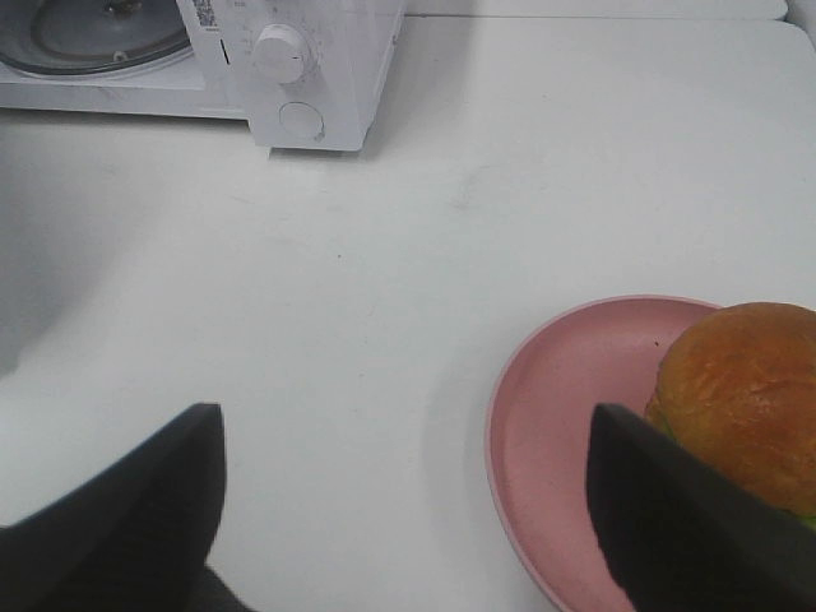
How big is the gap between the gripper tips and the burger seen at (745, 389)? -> 216 mm.
